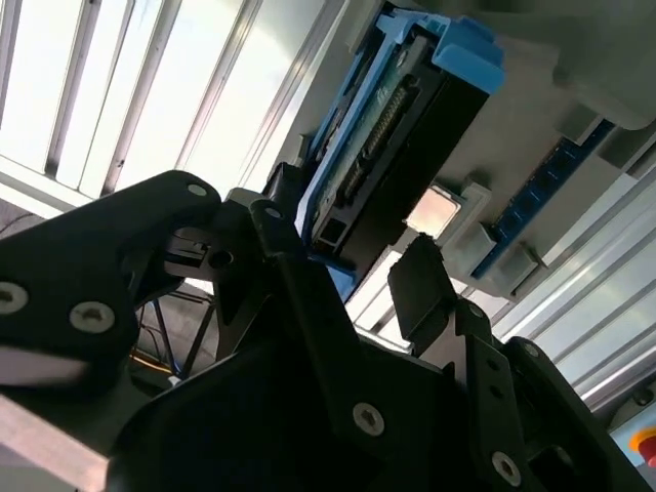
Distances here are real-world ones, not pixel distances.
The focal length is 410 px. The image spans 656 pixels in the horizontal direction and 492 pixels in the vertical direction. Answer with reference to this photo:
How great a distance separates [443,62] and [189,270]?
3.02 inches

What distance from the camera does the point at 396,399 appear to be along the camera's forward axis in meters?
0.080

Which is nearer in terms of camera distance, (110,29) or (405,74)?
(405,74)

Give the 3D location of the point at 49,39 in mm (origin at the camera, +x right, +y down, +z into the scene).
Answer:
(-167, -124, 243)

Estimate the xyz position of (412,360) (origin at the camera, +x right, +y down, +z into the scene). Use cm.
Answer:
(2.0, 2.7, 9.3)

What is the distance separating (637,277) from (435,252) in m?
0.275

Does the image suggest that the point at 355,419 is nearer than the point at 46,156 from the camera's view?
Yes

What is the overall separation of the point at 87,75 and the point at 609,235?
0.378 m

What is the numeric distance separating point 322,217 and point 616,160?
21.9 centimetres

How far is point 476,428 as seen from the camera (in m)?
0.073

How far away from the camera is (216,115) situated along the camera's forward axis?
0.867ft

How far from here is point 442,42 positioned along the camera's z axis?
0.304 ft

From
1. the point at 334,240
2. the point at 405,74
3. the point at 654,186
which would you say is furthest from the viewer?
the point at 654,186

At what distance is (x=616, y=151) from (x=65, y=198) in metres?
0.376

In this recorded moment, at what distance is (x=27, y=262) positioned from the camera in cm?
6.5

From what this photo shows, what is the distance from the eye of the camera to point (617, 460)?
0.276 ft

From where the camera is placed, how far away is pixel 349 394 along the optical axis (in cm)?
6.7

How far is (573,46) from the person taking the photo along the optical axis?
0.383ft

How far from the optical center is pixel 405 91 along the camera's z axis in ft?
0.347

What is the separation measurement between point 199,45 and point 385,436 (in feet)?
0.815

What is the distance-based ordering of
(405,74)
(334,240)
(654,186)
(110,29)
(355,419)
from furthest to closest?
(654,186) > (110,29) > (334,240) > (405,74) > (355,419)

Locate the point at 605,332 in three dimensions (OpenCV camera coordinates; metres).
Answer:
(0.242, 0.077, 0.349)

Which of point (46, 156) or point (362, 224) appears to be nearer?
point (362, 224)
